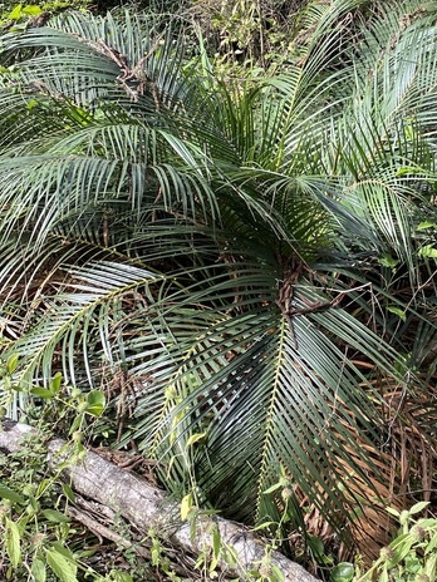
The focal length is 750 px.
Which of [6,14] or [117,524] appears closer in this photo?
[117,524]

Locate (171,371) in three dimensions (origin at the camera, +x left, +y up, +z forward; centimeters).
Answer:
(12, -21, 200)

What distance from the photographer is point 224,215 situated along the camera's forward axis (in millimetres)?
2312

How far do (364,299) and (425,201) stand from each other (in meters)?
0.36

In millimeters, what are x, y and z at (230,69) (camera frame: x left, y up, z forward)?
(-61, 1085, 3622)

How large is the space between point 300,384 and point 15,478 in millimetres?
706

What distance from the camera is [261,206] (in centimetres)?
218

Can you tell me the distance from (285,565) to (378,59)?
2022 mm

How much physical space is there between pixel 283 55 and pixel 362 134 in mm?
1246

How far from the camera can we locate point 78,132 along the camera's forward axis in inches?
89.1

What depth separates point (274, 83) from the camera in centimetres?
295

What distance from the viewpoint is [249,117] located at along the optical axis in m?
2.54

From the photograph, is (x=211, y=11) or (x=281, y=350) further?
(x=211, y=11)

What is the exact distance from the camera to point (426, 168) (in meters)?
2.20

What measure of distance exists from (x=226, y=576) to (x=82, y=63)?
1.69 m

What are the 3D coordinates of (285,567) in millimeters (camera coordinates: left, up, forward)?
(-156, -623, 1721)

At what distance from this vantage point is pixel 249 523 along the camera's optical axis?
186 cm

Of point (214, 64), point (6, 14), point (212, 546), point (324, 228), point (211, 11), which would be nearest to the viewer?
point (212, 546)

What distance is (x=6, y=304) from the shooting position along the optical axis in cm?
246

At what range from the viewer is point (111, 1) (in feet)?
15.3

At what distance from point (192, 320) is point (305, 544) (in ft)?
2.17

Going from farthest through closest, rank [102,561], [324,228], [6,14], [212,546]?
[6,14] > [324,228] > [102,561] > [212,546]
